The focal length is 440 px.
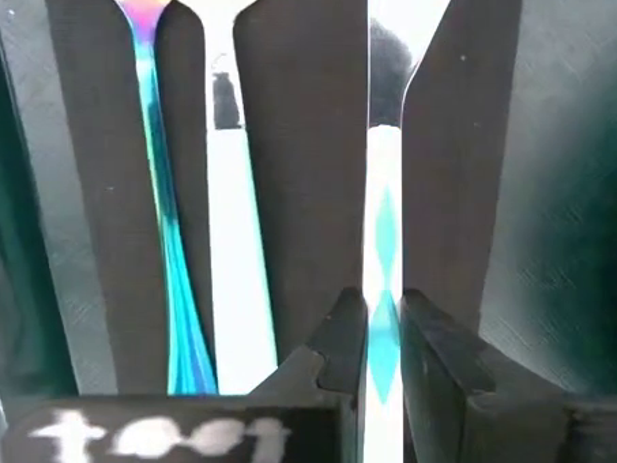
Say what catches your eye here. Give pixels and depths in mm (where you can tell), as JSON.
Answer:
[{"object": "white utensil handle", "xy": [382, 202]}, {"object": "black napkin", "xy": [98, 189], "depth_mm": 129}]

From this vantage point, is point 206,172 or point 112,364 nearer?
point 206,172

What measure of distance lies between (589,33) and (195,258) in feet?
0.425

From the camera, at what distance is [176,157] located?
0.412 feet

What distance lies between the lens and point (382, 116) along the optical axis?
4.73 inches

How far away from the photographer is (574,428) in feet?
0.129

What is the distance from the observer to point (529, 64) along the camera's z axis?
118 mm

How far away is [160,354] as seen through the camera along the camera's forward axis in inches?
5.87

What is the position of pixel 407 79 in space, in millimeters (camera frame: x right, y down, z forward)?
(27, -41, 116)

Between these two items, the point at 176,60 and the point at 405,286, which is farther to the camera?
the point at 405,286

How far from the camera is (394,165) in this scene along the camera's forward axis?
0.410ft

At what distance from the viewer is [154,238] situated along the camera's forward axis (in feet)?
0.442

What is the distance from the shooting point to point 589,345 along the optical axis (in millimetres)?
151

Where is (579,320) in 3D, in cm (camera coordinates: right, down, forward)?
(9.5, 3.1, 14.7)

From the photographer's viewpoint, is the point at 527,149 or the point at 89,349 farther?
the point at 89,349

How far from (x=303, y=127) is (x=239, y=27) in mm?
29

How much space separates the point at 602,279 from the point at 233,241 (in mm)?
122
